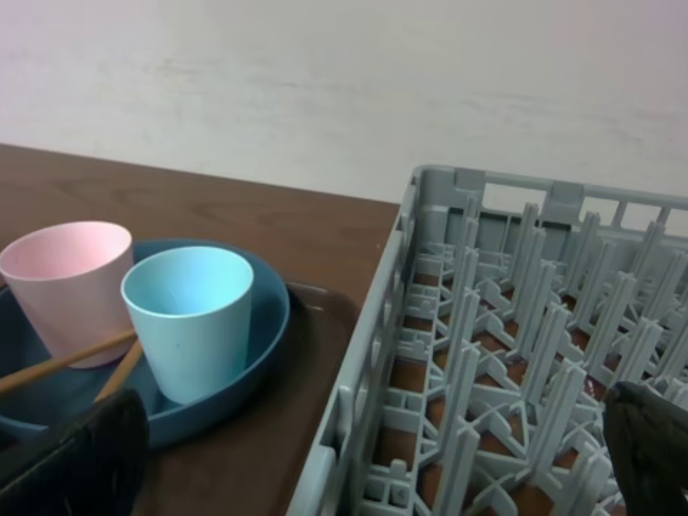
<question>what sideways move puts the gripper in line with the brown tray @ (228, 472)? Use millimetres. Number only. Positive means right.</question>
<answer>-80</answer>
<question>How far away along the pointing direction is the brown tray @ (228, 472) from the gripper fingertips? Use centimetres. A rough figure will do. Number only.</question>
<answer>12</answer>
